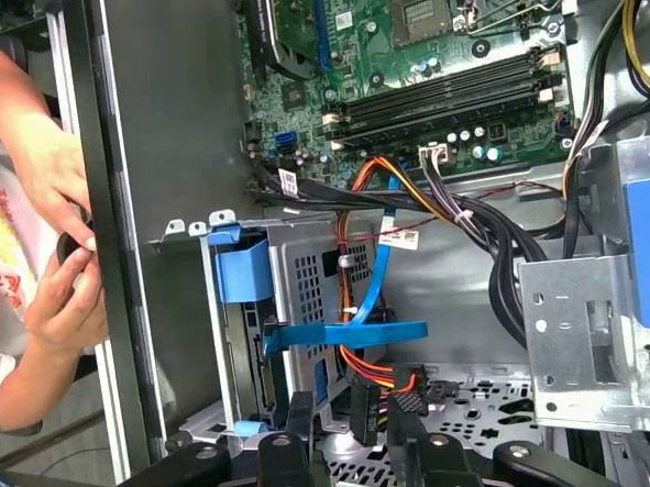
the surface at (x=421, y=432) depth: 121 mm.
the surface at (x=288, y=209) camera depth: 309 mm.
the surface at (x=187, y=87) observed depth: 310 mm.
viewer distance to the surface at (x=514, y=188): 293 mm.
measured distance the surface at (x=187, y=87) to the surface at (x=421, y=432): 280 mm.
less depth (the surface at (x=24, y=89) vs the surface at (x=618, y=300)): The surface at (x=618, y=300).
depth of the surface at (x=566, y=266): 150 mm.
point-to-point distance the surface at (x=618, y=300)–the surface at (x=566, y=266): 19 mm.
